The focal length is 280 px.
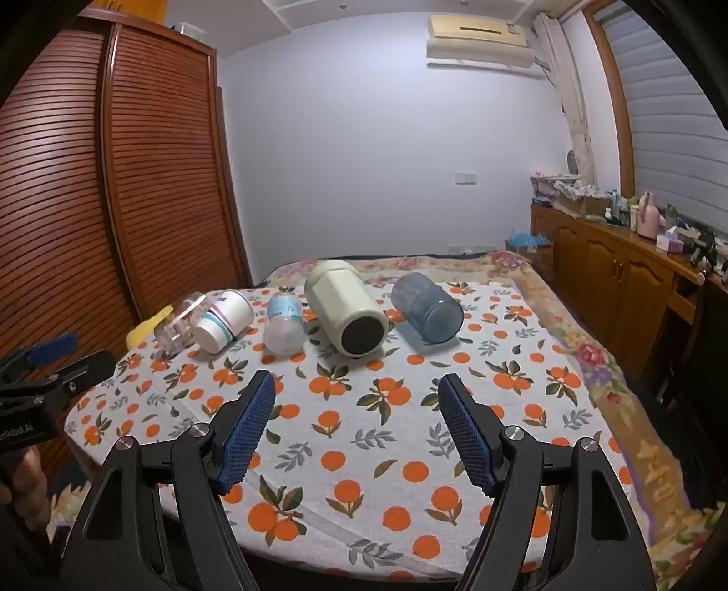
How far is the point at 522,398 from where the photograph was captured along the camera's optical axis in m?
0.240

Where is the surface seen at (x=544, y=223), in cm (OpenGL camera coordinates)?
(143.0, 59.1, -172.6)

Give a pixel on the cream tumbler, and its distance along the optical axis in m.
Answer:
[346, 309], 0.318 m

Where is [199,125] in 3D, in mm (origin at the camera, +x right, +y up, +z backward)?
(-756, 847, -990)

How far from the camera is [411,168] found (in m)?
2.004

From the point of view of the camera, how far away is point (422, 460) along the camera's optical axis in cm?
20.1

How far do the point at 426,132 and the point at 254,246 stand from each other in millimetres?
1822

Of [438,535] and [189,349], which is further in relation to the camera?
[189,349]

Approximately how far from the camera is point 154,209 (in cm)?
80.7

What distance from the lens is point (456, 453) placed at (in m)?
0.201

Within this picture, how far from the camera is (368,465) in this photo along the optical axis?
203 millimetres

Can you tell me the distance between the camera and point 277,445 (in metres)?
0.227

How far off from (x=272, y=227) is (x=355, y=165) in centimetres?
91.5

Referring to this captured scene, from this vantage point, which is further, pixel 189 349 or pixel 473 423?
pixel 189 349

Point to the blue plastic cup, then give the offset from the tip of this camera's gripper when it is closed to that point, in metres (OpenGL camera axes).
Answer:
(428,309), offset (0.084, 0.027, -0.200)

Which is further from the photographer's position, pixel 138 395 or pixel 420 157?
pixel 420 157

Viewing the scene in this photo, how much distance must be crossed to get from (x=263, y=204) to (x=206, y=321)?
2220 millimetres

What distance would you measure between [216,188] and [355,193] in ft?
3.997

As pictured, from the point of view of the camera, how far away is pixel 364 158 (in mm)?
2021
